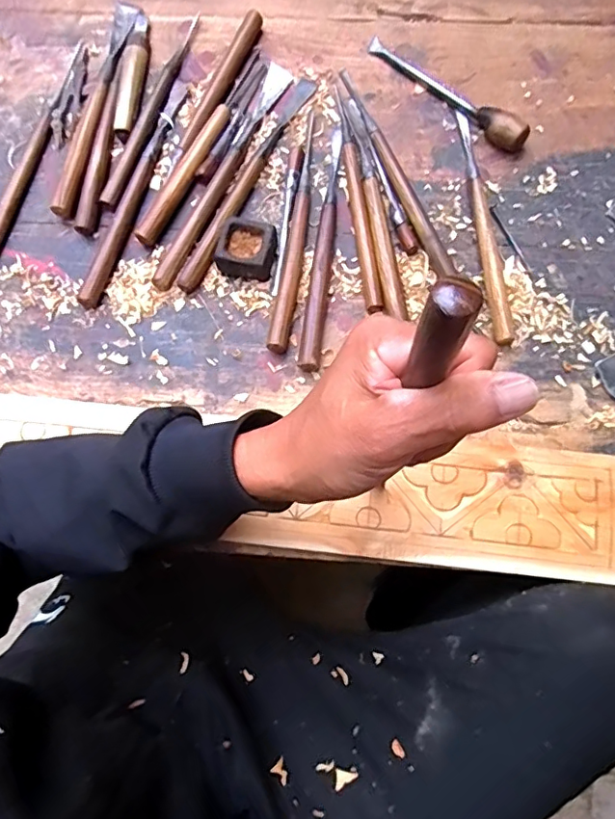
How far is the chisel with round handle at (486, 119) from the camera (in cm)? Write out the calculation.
Opposite edges: (368, 50), (527, 139)
Real size ≈ 17.8 cm
Size in pixels = √((527 - 368)² + (139 - 50)²) = 182 px
Focal length ≈ 540 px
Distance = focal length · real size / size in pixels = 540 · 17.8 / 182 = 52.8 cm
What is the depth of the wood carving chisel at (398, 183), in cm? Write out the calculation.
Opposite edges: (344, 71), (447, 277)
Real size ≈ 21.7 cm
Size in pixels = √((447 - 344)² + (277 - 71)²) = 230 px
Distance = focal length · real size / size in pixels = 540 · 21.7 / 230 = 50.9 cm
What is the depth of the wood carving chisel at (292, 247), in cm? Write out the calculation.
Opposite edges: (313, 112), (270, 349)
Real size ≈ 22.3 cm
Size in pixels = √((313 - 270)² + (349 - 112)²) = 241 px
Distance = focal length · real size / size in pixels = 540 · 22.3 / 241 = 50.0 cm
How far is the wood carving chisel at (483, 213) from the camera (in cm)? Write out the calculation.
Opposite edges: (466, 118), (506, 346)
Real size ≈ 21.2 cm
Size in pixels = √((506 - 466)² + (346 - 118)²) = 231 px
Distance = focal length · real size / size in pixels = 540 · 21.2 / 231 = 49.6 cm
